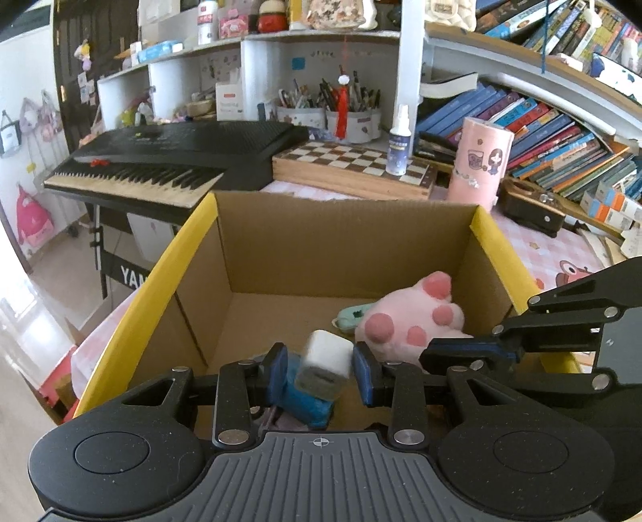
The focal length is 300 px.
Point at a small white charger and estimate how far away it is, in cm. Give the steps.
Location: (324, 370)
Opposite edges: (302, 358), (349, 373)
Size in pixels = √((349 − 302)² + (373 − 358)²) = 49 px
Physical size ≈ 2.2 cm
Depth = focal length × physical size ÷ size in pixels = 300 × 2.2 ÷ 49 = 13.5 cm
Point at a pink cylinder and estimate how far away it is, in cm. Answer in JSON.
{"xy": [484, 145], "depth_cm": 37.0}
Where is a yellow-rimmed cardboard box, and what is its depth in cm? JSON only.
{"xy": [257, 270], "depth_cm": 28.5}
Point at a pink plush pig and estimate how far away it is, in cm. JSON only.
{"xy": [400, 325], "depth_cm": 19.7}
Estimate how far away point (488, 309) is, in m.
0.205
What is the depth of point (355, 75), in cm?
65.2
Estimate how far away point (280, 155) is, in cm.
51.2
